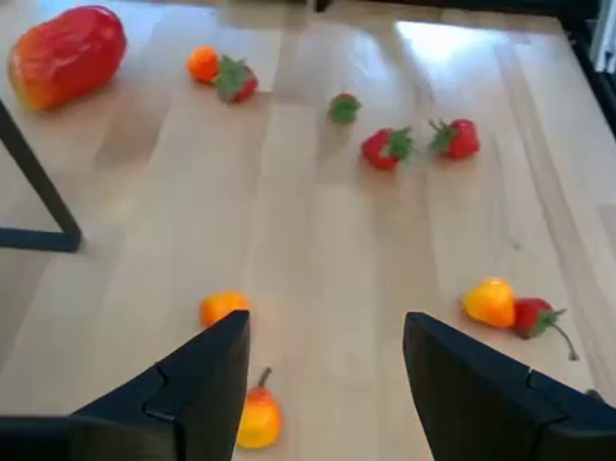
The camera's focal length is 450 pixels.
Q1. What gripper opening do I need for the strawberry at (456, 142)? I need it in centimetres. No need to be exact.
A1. about 4cm

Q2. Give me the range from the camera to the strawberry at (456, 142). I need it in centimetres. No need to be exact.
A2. about 38cm

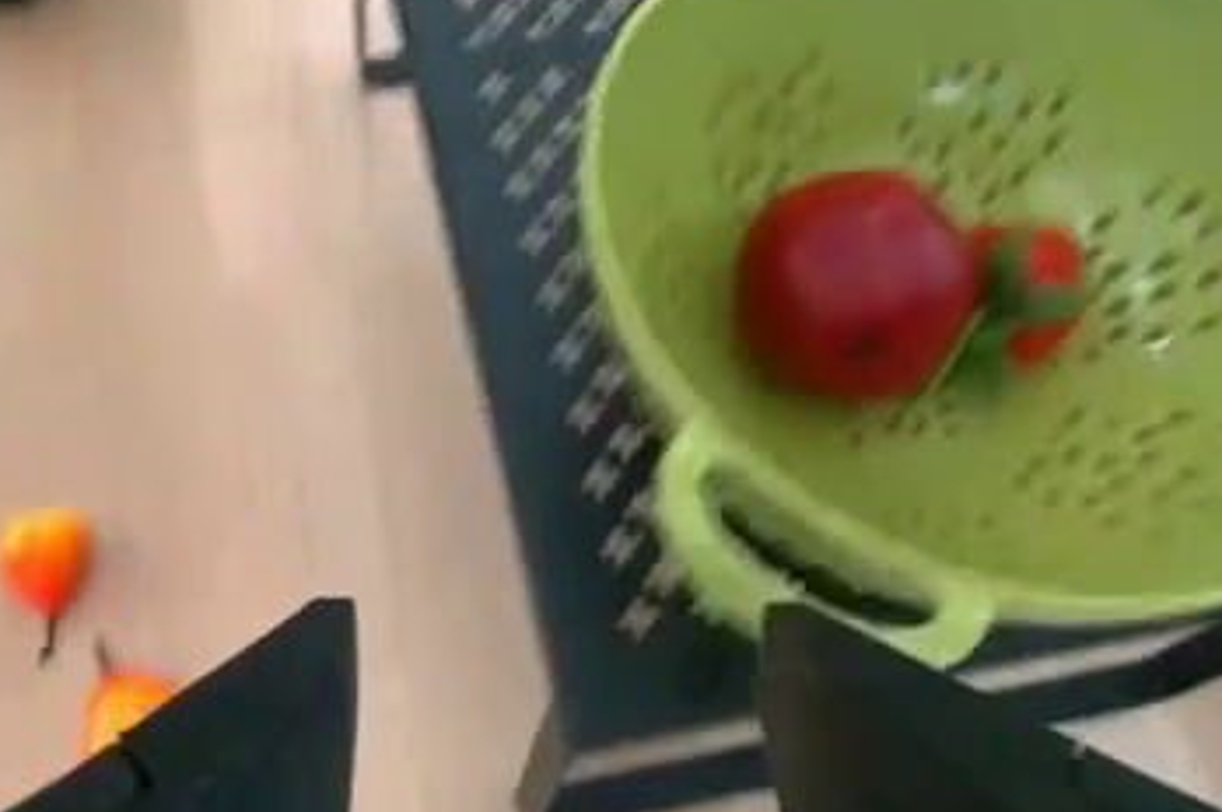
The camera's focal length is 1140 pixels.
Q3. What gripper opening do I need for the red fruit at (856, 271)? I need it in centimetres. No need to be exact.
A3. about 5cm

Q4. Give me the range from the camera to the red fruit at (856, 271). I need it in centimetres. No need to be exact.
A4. about 22cm

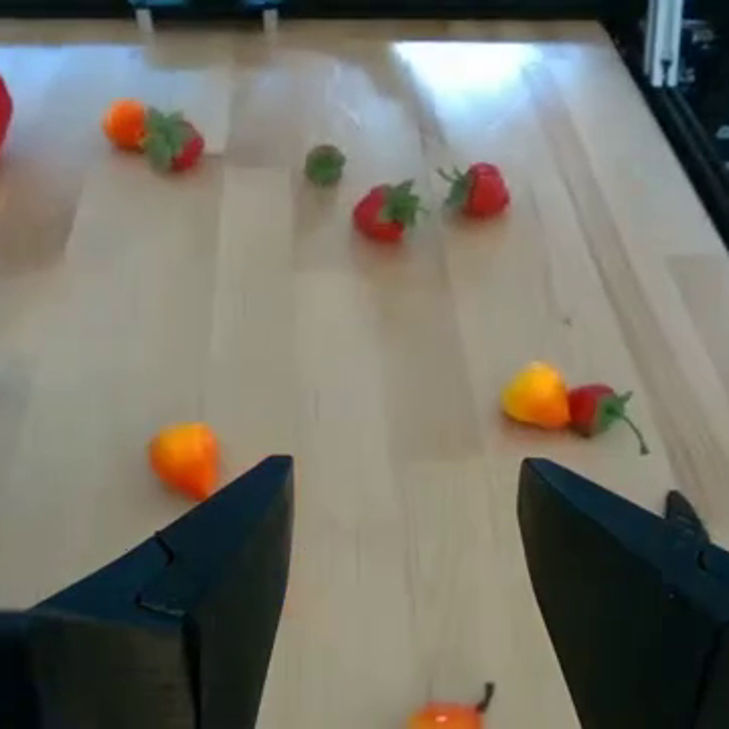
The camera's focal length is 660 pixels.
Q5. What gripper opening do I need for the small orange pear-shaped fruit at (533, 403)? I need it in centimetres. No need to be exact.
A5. about 3cm

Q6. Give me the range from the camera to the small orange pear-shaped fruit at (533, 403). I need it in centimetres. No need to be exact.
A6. about 32cm

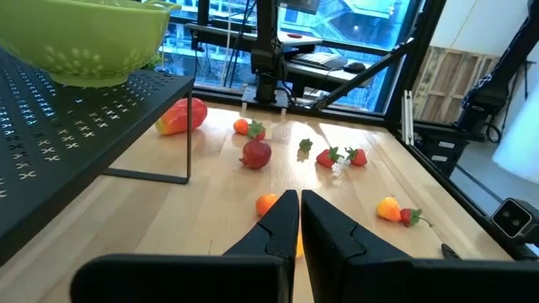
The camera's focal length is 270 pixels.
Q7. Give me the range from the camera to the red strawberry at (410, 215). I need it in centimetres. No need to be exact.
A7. about 38cm

